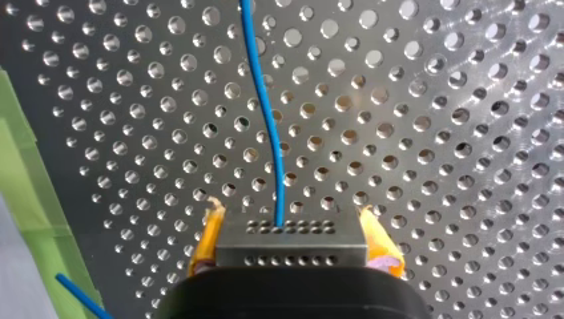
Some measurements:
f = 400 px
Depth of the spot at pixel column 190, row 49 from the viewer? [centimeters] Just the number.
22.2
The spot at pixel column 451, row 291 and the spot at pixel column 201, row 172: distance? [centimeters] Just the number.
18.1
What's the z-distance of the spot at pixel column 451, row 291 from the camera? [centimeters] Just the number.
26.4
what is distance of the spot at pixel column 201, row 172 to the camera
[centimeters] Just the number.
25.1
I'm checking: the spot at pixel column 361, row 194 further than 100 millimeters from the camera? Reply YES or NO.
YES
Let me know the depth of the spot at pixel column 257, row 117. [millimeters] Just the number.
233
